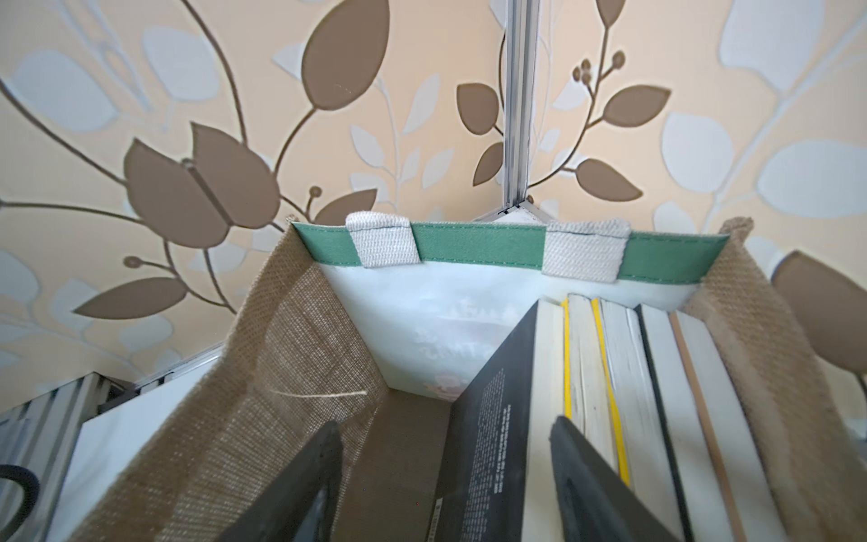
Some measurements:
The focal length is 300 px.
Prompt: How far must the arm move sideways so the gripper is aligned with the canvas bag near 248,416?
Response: 10.6 cm left.

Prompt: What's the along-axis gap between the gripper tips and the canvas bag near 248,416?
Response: About 5.1 cm.

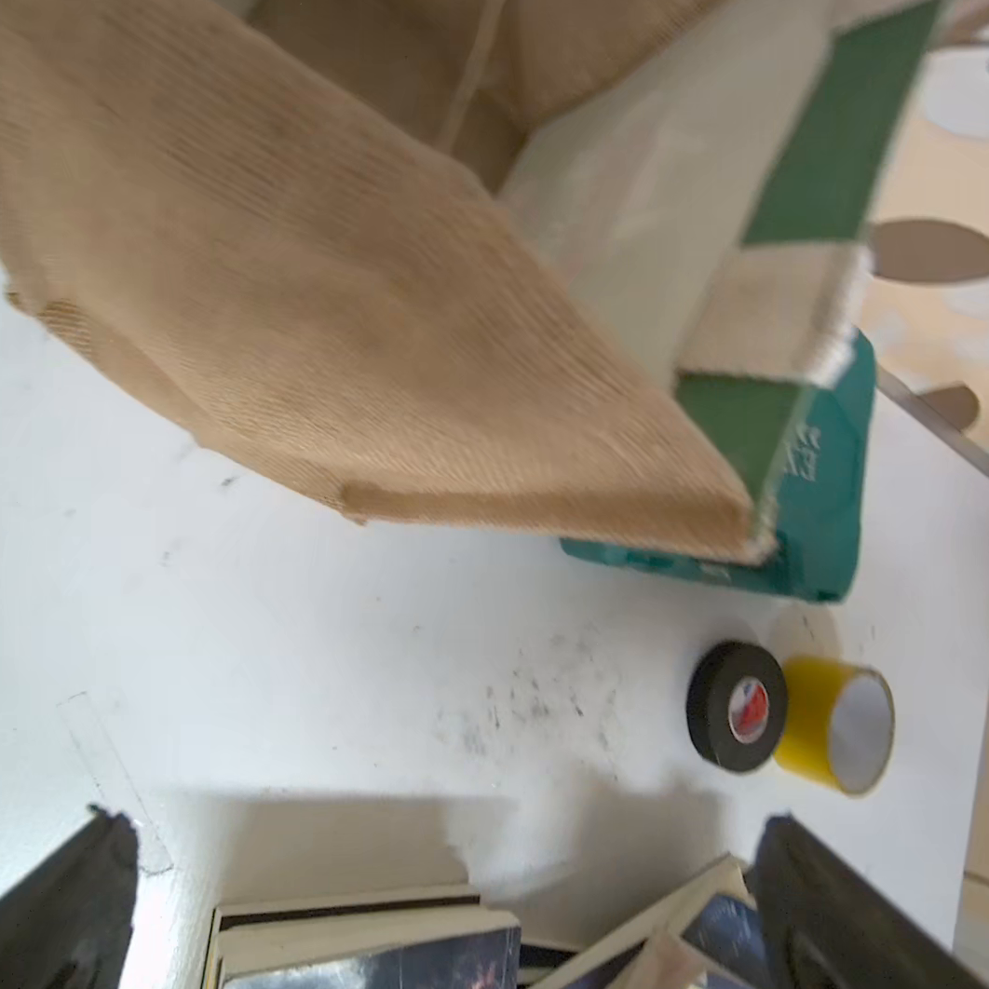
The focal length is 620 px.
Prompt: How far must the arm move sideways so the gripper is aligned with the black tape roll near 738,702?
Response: 20.9 cm right.

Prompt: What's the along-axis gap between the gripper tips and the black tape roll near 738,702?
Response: About 27.4 cm.

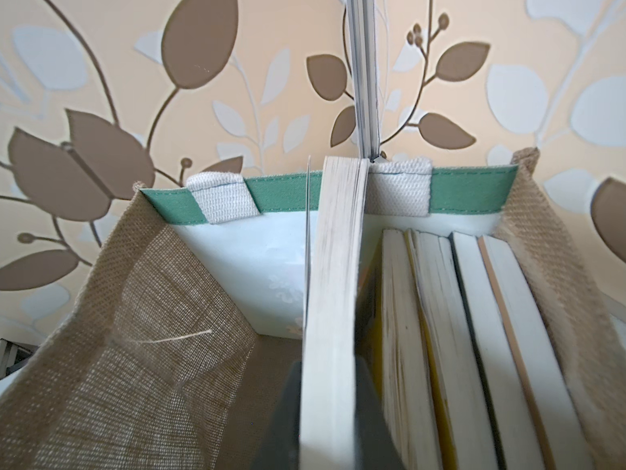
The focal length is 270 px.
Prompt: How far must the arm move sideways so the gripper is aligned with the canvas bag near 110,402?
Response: 13.8 cm left.

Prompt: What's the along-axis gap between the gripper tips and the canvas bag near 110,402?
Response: About 4.6 cm.

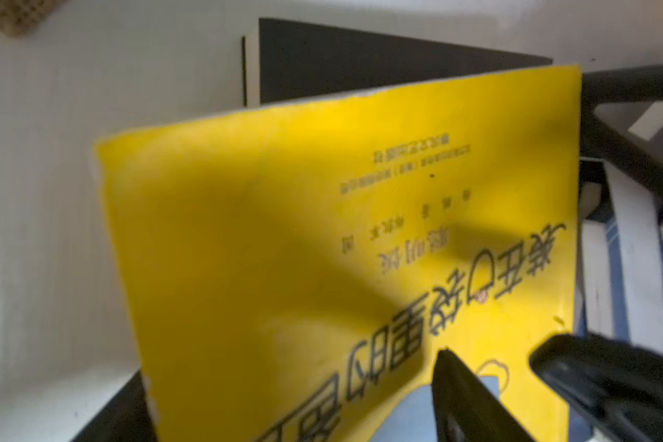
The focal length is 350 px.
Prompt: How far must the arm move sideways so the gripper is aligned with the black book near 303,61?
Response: 0.1 cm left.

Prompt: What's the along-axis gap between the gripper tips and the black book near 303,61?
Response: About 4.7 cm.

